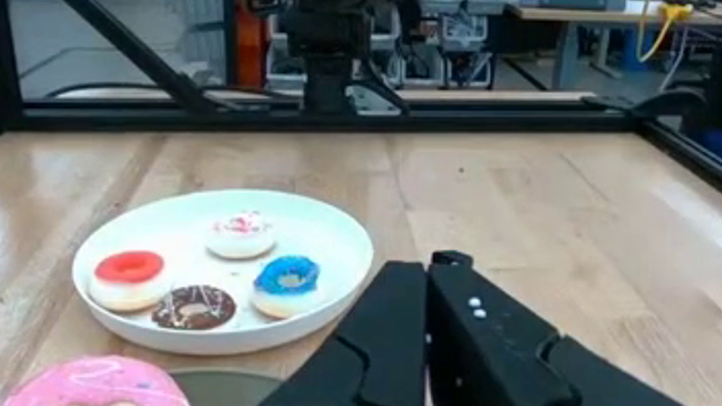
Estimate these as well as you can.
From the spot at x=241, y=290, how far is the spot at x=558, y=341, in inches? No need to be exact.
~15 inches

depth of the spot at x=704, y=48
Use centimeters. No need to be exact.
Approximately 279 centimeters.

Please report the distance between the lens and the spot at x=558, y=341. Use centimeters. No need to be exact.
Somewhere near 7 centimeters.

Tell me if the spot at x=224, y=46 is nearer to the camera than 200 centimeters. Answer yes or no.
No

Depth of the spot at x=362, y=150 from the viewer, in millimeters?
691 millimeters.

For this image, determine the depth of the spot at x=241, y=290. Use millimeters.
The camera is 425 millimeters from the spot at x=241, y=290.

